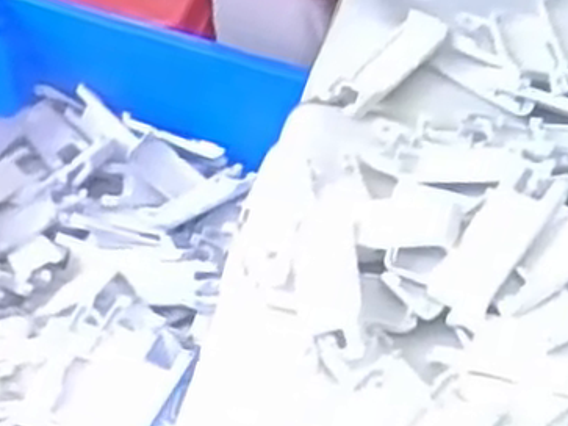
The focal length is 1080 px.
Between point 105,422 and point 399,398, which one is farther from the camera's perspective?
point 105,422

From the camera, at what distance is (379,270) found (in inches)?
26.21

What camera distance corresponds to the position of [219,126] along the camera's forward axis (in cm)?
101.7

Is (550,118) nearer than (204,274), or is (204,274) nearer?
(550,118)

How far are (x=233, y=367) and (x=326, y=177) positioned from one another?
16.0cm

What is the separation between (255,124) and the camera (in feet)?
3.281

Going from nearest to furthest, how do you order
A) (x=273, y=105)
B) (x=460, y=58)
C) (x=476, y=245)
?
(x=476, y=245) < (x=460, y=58) < (x=273, y=105)

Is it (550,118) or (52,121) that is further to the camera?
(52,121)

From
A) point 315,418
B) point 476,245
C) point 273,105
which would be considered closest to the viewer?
point 315,418

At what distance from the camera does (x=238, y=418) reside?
1.980 ft

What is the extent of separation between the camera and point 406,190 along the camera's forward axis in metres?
0.722

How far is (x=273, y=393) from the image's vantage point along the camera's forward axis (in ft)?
2.018

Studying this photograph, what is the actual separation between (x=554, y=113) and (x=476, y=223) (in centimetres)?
15.1

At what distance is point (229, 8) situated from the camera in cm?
113.4

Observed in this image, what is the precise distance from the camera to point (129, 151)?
3.299ft

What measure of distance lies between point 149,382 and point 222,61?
1.080 feet

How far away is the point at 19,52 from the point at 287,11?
264mm

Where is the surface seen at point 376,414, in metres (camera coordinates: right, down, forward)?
(0.050, 0.109, 0.592)

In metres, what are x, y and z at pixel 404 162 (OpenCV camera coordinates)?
(0.082, -0.035, 0.740)

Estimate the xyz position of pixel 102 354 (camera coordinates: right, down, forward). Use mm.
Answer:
(-129, 101, 775)

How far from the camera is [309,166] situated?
733 mm

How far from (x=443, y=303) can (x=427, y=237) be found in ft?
0.138

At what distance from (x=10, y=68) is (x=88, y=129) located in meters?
0.108
